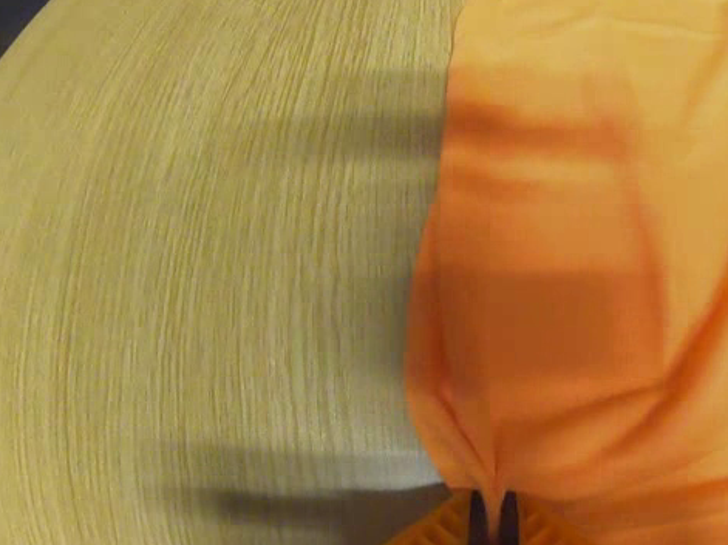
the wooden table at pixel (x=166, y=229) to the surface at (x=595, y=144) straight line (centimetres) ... 18.7
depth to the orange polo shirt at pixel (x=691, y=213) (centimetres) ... 16.7
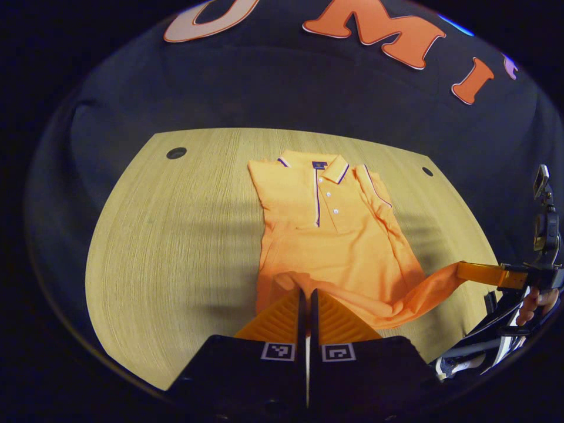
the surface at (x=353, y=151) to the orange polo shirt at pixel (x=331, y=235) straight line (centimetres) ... 36.0
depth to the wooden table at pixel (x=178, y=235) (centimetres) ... 29.9
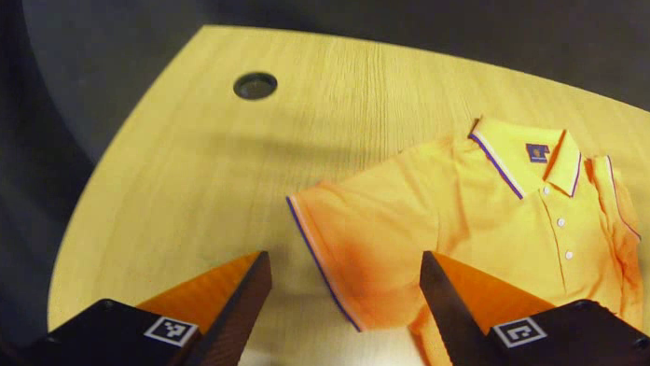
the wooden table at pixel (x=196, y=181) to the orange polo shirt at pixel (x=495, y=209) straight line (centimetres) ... 30.1
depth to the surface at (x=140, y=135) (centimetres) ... 29.8
